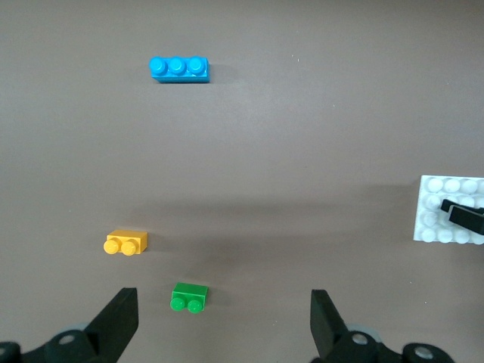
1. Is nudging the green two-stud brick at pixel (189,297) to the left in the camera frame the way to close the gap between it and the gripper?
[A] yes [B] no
[B]
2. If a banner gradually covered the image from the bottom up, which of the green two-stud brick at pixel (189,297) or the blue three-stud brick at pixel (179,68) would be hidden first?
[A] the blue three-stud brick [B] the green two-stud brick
[B]
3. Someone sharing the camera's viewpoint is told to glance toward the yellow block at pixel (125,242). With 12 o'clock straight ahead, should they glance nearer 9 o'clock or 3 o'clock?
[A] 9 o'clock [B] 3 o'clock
[A]
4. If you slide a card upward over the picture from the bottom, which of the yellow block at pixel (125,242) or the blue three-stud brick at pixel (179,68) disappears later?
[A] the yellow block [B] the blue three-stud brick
[B]
